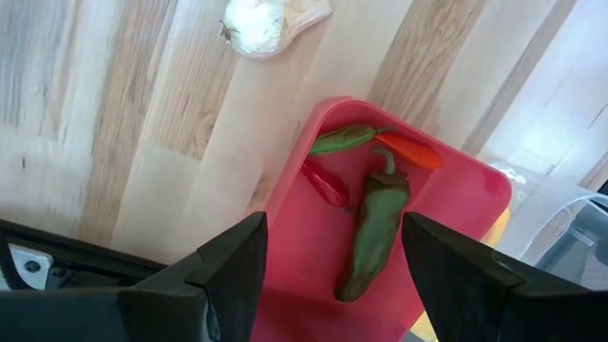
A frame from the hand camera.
In image terms, to be aligned with the gripper, the green pepper at x=385, y=200 must travel to the left.
the location of the red chili pepper at x=328, y=184 relative to the green pepper at x=385, y=200, in camera left/right, up/down, forward/back: 3.8 centimetres left, 1.0 centimetres up and 1.9 centimetres forward
